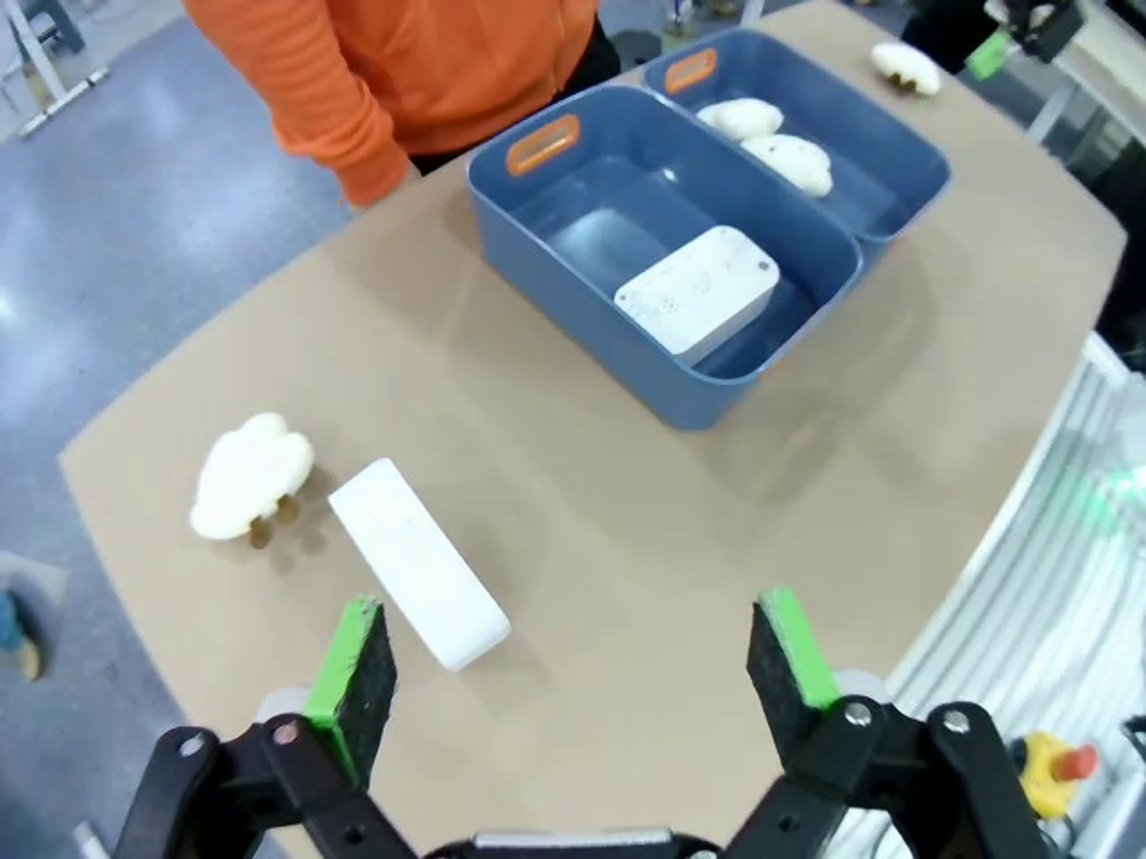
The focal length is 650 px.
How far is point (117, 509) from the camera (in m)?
0.438
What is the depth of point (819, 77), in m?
0.576
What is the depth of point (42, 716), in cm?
105.4
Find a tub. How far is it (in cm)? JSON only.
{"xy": [600, 348], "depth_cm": 48.4}
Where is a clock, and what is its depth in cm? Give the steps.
Position in the image: (699, 292)
Endpoints: (671, 252), (734, 333)
Span in pixels = √((734 − 671)² + (333 − 252)²) = 103 px
True span ≈ 7.9 cm
Distance from the camera = focal length × true span / span in pixels = 650 × 7.9 / 103 = 49.9 cm
